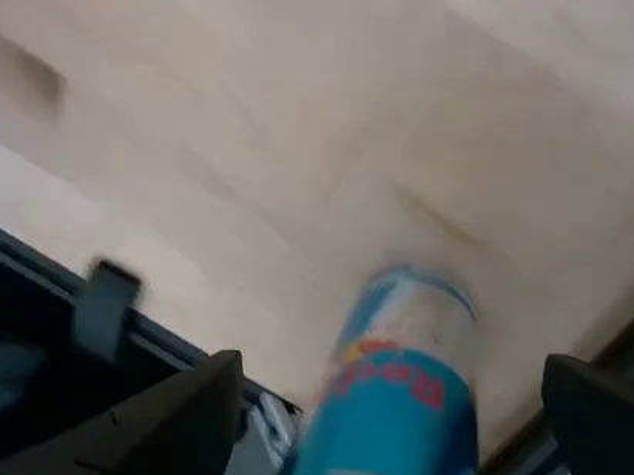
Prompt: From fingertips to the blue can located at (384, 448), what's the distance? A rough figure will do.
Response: Approx. 3 centimeters.

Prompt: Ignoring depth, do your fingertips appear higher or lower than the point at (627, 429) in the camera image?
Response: Higher.

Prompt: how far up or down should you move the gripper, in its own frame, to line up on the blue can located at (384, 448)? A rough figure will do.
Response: 3 centimeters down.

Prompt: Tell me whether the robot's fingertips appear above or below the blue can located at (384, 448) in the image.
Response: Above.

